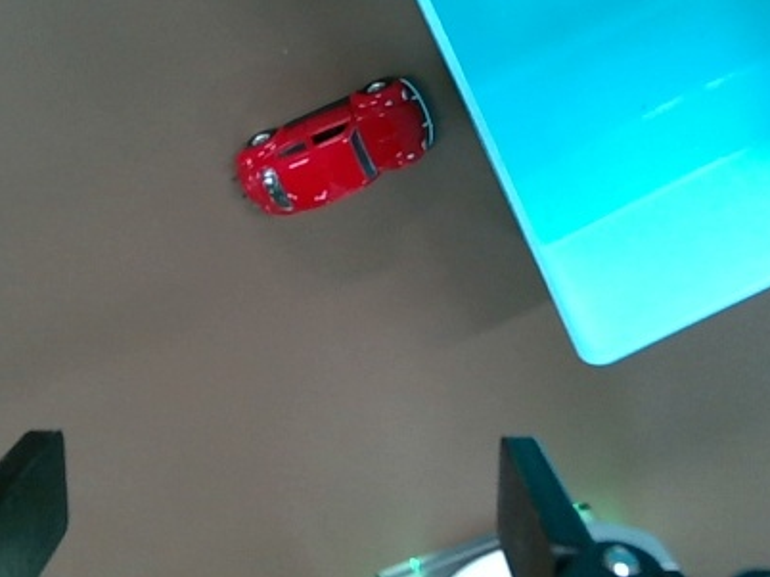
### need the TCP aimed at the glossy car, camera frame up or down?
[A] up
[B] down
A

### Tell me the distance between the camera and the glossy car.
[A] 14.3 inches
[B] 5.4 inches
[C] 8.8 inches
A

